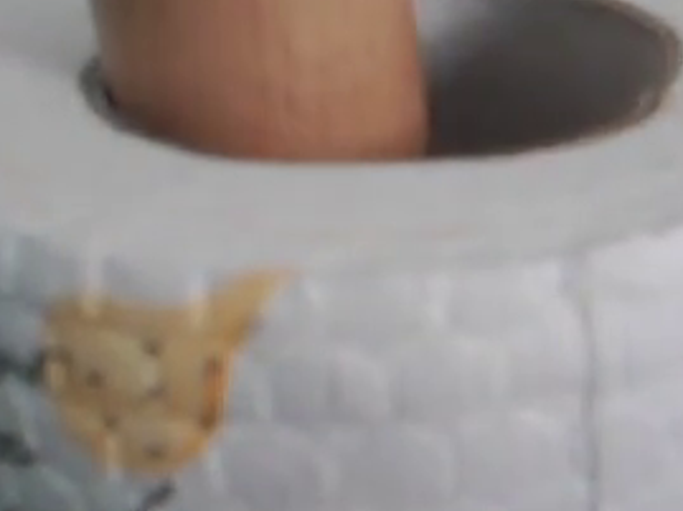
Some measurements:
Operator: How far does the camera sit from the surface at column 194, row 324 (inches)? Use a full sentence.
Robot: In this image, the depth of the surface at column 194, row 324 is roughly 2.6 inches.
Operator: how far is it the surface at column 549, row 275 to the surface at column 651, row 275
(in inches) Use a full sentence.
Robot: The Euclidean distance from the surface at column 549, row 275 to the surface at column 651, row 275 measures 0.2 inches.
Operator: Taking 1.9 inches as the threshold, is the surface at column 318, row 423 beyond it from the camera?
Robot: Yes
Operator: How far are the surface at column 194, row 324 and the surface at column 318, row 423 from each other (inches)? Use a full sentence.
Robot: As the crow flies, the surface at column 194, row 324 to the surface at column 318, row 423 is 0.3 inches.
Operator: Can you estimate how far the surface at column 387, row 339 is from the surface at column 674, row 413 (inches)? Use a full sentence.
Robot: The surface at column 674, row 413 and the surface at column 387, row 339 sit about 0.7 inches from each other.
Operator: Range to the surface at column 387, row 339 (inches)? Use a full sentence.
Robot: The camera is separated from the surface at column 387, row 339 by 2.5 inches.
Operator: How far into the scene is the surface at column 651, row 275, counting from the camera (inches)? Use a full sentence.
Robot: The distance between the lens and the surface at column 651, row 275 is 2.6 inches.
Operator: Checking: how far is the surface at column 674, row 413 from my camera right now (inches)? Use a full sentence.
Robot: From the look of it, the surface at column 674, row 413 is 2.7 inches from the camera.
